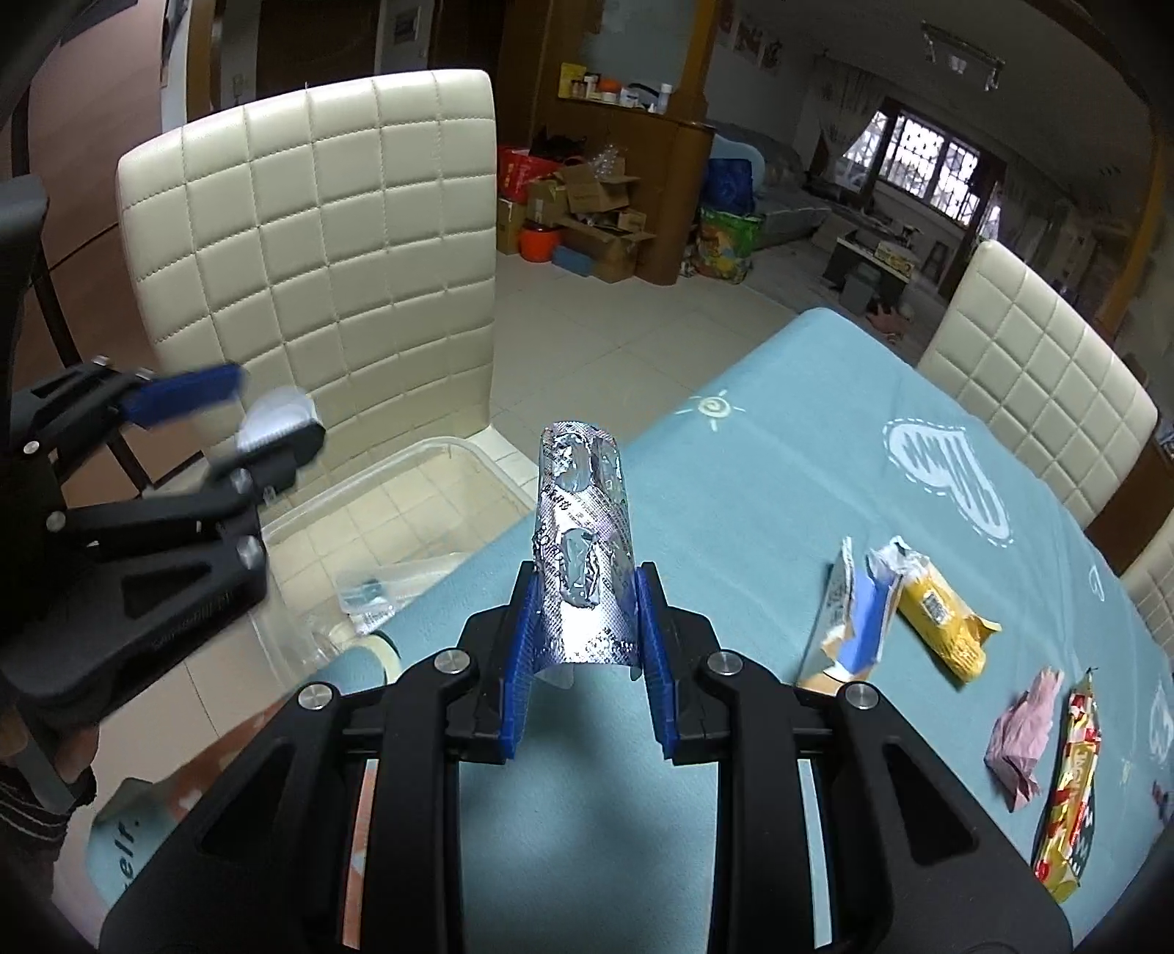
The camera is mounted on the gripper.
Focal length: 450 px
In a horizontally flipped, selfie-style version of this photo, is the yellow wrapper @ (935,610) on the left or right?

left

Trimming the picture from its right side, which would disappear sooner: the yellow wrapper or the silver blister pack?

the yellow wrapper

